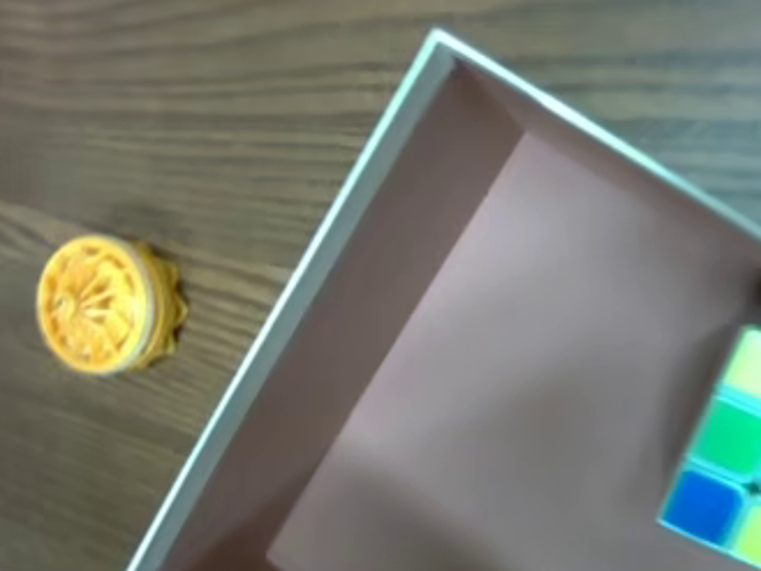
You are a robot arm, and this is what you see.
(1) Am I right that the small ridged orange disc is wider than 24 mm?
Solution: Yes
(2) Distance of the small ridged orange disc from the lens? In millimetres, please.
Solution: 277 mm.
